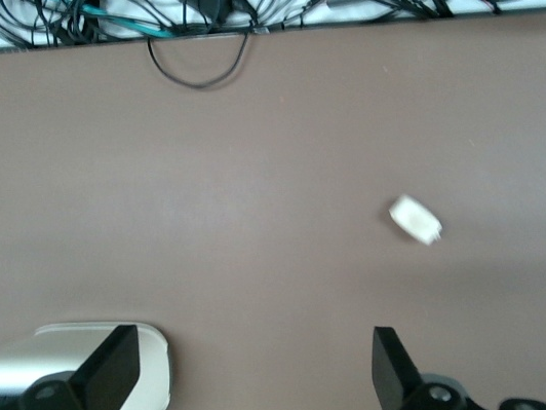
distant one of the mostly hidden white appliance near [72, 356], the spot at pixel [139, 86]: The spot at pixel [139, 86].
